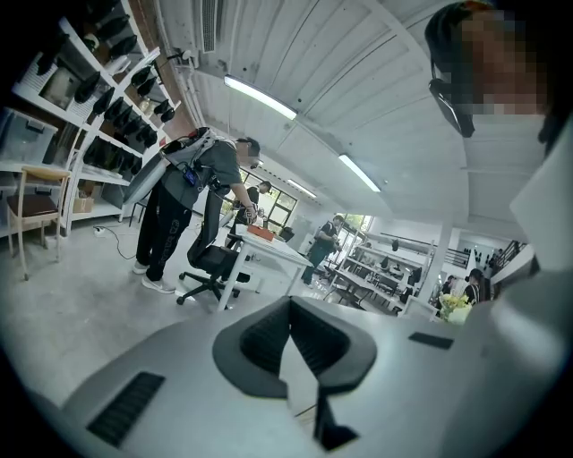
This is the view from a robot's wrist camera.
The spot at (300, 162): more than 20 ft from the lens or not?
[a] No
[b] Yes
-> [a]
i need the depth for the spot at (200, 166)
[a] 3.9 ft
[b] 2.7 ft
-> [b]
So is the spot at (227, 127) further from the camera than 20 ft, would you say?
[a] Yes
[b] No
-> [b]
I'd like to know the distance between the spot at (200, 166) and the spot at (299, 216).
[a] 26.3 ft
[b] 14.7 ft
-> [b]
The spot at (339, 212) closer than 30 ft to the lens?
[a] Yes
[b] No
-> [a]
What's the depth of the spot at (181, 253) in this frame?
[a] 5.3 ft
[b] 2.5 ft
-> [a]
